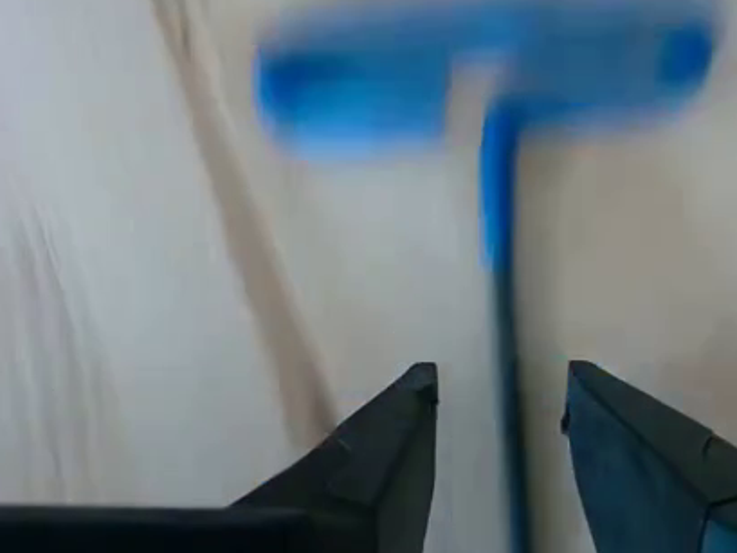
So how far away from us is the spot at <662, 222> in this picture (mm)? 123
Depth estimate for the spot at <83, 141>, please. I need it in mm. 164
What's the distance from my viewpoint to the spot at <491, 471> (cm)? 12.1
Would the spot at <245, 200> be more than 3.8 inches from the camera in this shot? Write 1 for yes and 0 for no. 1
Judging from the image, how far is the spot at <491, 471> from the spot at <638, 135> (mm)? 83
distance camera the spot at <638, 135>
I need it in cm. 12.9
